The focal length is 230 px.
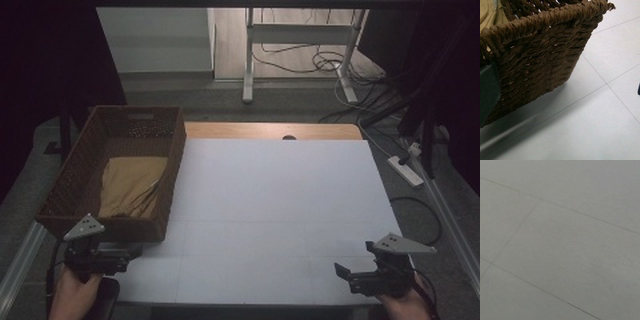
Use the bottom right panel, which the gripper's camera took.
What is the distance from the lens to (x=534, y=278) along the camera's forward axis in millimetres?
197

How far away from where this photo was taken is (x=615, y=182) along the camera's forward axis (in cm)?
27.5

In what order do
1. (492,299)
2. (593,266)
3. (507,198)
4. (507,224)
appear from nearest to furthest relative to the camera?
(492,299)
(593,266)
(507,224)
(507,198)

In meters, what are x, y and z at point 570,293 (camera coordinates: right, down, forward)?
(0.009, 0.044, 0.192)

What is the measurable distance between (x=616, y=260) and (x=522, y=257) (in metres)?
0.08

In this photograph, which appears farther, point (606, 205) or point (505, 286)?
point (606, 205)

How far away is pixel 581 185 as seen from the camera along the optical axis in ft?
0.88

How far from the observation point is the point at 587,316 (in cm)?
18.2

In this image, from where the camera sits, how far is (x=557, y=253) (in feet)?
0.70

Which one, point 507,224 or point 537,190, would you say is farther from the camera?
point 537,190

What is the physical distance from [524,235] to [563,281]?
0.200ft

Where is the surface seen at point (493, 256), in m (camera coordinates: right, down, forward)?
(-0.062, 0.015, 0.207)

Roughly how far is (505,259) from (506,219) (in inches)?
1.90

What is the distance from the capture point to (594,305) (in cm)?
18.7

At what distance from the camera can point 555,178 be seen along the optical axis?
0.902ft

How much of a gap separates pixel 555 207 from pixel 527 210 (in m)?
0.03

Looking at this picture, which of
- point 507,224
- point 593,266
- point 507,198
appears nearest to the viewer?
point 593,266

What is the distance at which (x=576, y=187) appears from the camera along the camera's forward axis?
26.7 centimetres

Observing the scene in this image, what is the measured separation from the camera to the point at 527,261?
0.21 meters

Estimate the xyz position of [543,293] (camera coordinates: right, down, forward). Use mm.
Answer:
(-14, 44, 190)

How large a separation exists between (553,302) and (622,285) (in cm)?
5.9

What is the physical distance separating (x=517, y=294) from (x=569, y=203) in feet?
0.38

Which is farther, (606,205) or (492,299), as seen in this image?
(606,205)
